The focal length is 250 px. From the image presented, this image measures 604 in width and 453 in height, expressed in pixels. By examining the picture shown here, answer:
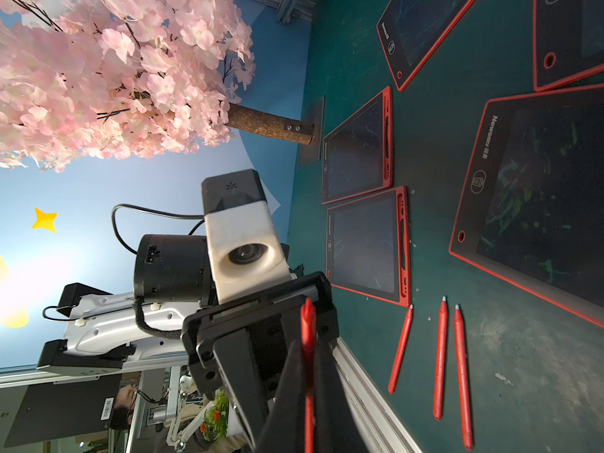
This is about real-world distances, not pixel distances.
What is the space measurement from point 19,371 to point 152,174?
0.596m

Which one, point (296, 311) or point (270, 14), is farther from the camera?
point (270, 14)

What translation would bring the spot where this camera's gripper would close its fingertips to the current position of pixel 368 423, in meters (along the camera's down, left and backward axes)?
(0.219, -0.096, -0.284)

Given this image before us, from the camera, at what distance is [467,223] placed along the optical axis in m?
0.251

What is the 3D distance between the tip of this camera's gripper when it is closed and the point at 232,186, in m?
0.086

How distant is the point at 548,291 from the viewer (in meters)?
0.191

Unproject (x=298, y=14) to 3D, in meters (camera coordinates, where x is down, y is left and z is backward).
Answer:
(-0.564, 0.009, -0.694)

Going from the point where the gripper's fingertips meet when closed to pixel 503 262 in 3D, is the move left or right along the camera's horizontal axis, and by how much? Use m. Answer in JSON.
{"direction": "right", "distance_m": 0.172}

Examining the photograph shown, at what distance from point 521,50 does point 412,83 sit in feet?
0.425

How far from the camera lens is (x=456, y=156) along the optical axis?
10.39 inches

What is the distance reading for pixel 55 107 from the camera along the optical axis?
39.3 cm

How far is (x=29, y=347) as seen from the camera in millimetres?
707

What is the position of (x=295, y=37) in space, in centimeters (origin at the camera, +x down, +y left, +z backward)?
(-51.2, 1.7, -70.9)

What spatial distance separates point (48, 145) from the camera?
432mm

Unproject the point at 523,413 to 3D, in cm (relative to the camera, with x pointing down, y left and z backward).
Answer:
(13.6, -17.4, -20.6)

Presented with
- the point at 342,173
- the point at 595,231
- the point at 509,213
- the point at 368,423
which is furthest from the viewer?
the point at 342,173

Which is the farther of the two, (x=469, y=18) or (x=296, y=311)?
(x=469, y=18)

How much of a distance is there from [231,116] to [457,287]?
0.530 metres

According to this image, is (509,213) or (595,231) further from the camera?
(509,213)

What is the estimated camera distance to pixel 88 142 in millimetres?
470

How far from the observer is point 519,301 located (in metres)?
0.209

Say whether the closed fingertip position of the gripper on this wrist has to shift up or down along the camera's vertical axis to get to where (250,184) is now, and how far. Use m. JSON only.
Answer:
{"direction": "up", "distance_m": 0.067}

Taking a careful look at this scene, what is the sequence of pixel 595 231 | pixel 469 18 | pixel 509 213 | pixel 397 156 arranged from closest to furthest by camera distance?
pixel 595 231 < pixel 509 213 < pixel 469 18 < pixel 397 156

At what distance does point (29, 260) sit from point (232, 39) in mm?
748

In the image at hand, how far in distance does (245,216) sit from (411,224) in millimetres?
256

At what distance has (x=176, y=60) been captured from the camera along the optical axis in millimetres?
387

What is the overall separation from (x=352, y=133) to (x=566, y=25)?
0.973ft
